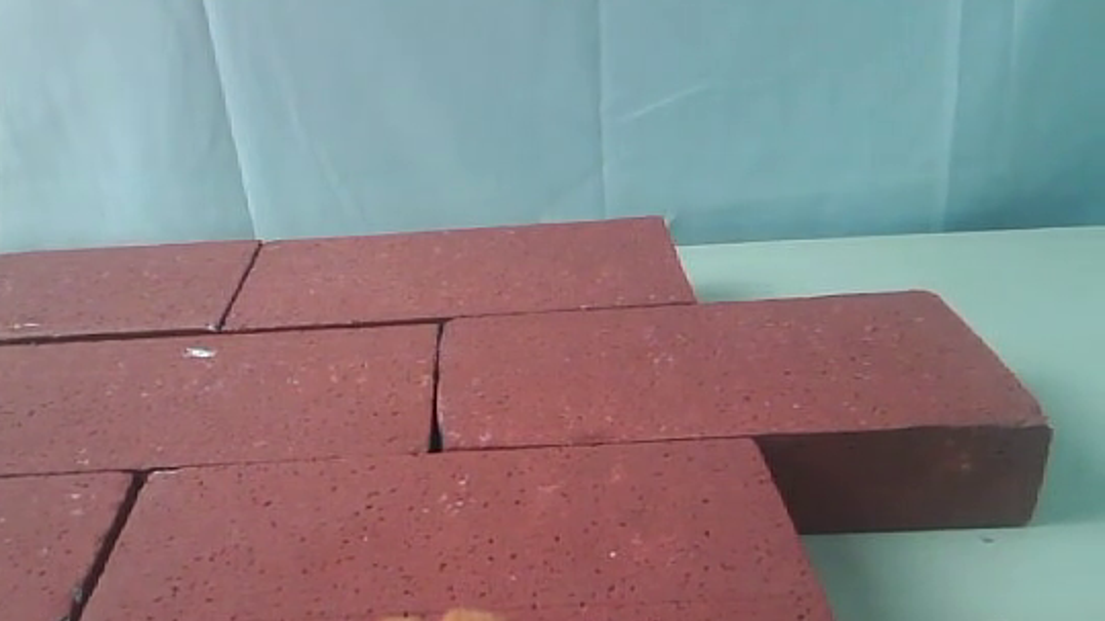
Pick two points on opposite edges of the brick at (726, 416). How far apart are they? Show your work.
Physical size ≈ 23.2 cm
Edges: (442, 428), (1036, 405)
Size in pixels = √((1036 − 442)² + (428 − 405)²) = 594 px
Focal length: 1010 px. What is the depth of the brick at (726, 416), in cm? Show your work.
Depth = focal length × physical size / size in pixels = 1010 × 23.2 / 594 = 39.4 cm
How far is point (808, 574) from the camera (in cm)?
32.5
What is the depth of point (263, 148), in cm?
69.2
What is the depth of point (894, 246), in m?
0.655
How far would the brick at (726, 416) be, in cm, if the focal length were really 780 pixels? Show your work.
Depth = focal length × physical size / size in pixels = 780 × 23.2 / 594 = 30.5 cm
